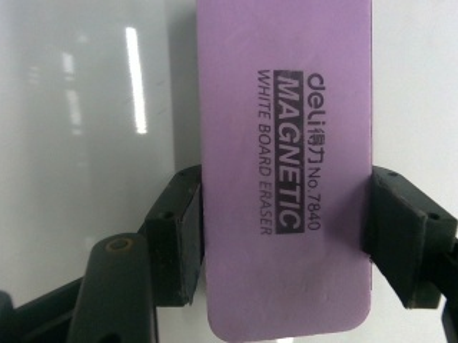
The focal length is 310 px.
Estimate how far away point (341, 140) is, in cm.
9.2
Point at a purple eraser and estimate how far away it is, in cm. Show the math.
Pixel: (285, 47)
Endpoints: (201, 171), (369, 168)
Span in pixels = √((369 − 201)² + (171 − 168)²) = 168 px
Actual span ≈ 5.0 cm
Depth = focal length × actual span / span in pixels = 310 × 5.0 / 168 = 9.2 cm
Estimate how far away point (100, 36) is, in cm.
13.0
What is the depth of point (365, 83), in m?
0.09
